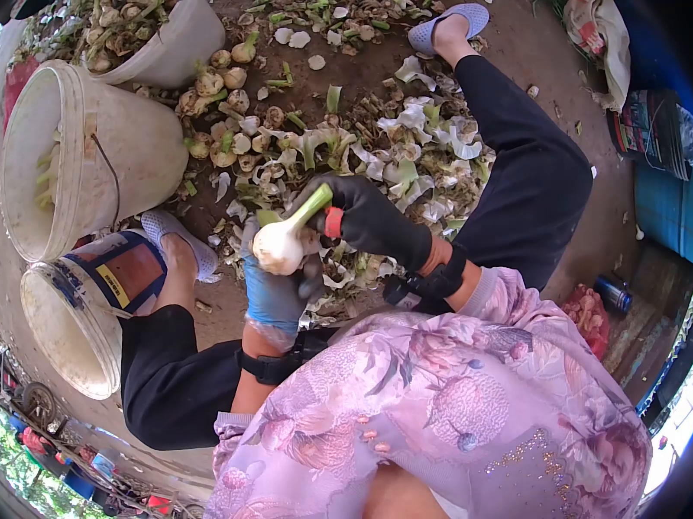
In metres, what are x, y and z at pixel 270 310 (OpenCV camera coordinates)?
(-0.076, 0.052, 0.259)

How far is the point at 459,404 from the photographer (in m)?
0.160

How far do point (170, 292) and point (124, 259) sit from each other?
5.41 inches

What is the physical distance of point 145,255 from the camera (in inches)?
18.60

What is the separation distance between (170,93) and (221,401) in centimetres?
63.9

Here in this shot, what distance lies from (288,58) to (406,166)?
1.162 ft

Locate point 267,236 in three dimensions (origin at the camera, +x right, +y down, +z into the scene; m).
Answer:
(-0.074, -0.022, 0.242)

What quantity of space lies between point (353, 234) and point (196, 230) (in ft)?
1.616

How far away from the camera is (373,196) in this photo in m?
0.237

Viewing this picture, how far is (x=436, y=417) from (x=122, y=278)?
0.551m

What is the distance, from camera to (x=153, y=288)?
466 millimetres

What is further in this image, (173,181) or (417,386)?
(173,181)

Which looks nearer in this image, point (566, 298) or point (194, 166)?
point (194, 166)

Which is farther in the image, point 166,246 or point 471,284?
point 166,246

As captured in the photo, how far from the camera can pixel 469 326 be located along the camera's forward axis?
0.227 meters

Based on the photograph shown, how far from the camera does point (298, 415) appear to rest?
0.200 m

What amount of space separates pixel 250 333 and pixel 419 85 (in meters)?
0.588

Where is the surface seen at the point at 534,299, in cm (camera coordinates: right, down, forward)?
(21.3, 4.5, 24.2)

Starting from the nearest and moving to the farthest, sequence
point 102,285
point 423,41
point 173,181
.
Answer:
point 102,285 → point 423,41 → point 173,181

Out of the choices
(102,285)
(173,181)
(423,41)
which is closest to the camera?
(102,285)

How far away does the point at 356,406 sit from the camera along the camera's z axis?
8.19 inches

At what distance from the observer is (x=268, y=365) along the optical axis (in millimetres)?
272

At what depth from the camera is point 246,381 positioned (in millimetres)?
278
